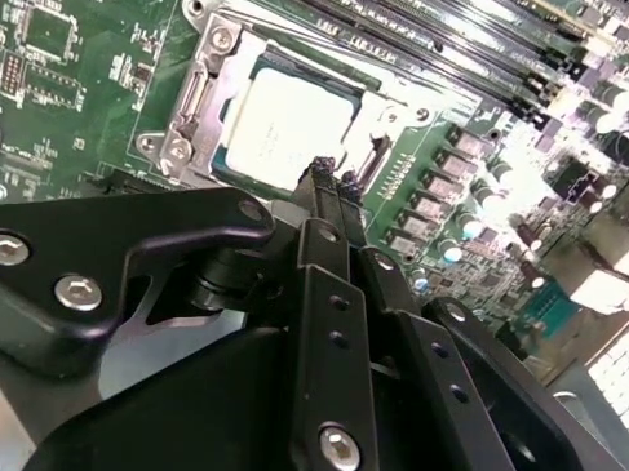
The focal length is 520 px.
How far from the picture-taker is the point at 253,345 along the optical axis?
82 millimetres

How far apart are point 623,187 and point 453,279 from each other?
0.082 metres

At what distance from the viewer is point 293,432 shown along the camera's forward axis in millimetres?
62

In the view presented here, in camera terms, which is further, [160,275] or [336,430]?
[160,275]

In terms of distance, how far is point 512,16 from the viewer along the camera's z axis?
0.184 metres

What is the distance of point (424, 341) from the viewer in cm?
9.4

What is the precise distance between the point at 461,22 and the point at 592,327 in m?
0.148

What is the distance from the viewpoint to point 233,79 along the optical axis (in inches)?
7.23

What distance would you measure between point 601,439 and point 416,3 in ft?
0.611

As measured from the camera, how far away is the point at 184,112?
7.46 inches

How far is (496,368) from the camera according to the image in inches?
4.16

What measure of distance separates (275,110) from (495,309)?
0.496 ft

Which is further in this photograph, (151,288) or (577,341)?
(577,341)

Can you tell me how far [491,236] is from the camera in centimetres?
23.7

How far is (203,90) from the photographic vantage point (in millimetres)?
186

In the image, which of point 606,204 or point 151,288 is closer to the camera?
point 151,288

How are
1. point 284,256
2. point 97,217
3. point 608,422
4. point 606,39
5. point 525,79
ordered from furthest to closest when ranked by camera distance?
point 608,422 → point 525,79 → point 606,39 → point 284,256 → point 97,217

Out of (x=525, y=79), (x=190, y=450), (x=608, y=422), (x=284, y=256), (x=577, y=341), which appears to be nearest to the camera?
(x=190, y=450)

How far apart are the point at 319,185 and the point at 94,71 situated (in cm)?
10.2

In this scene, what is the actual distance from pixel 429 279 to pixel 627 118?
0.105 meters

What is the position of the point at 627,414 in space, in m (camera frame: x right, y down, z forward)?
(0.125, 0.072, 0.211)

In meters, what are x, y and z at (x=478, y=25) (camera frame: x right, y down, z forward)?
(0.058, -0.075, 0.185)

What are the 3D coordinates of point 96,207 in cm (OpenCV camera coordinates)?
(-3.8, -0.5, 8.7)
